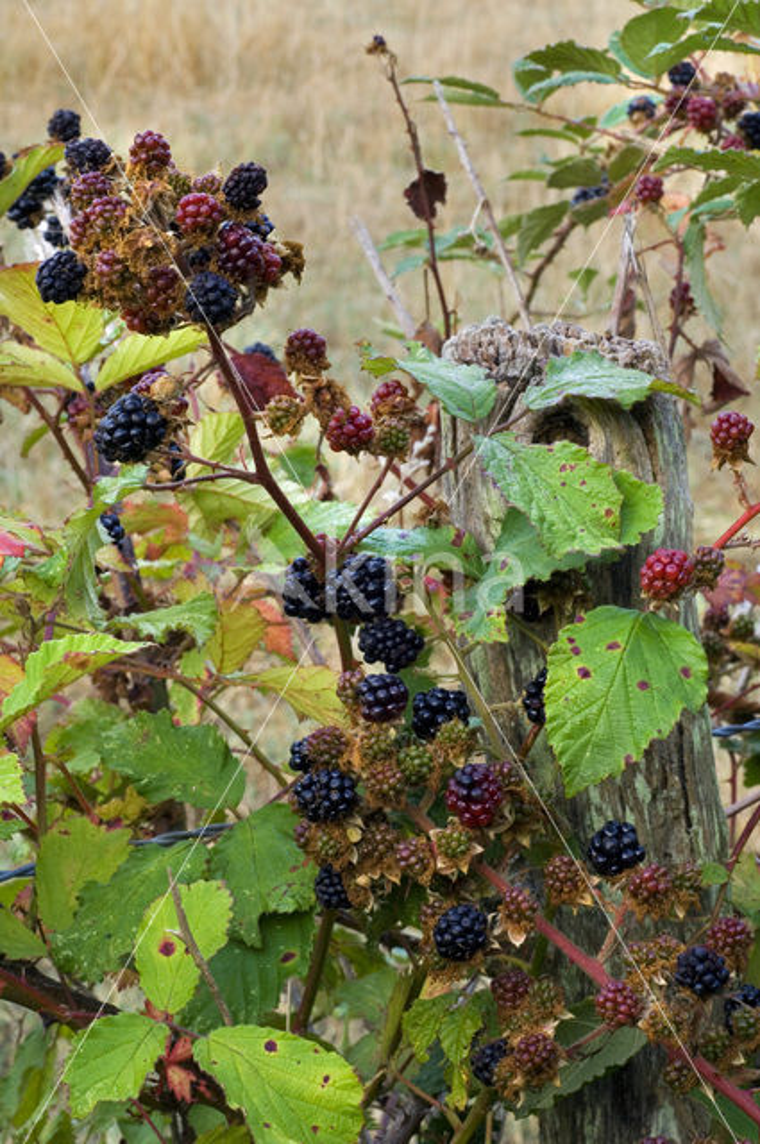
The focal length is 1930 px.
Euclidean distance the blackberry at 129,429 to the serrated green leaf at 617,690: 0.149 m.
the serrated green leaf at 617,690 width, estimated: 0.050 m.
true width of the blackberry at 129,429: 0.016 m.
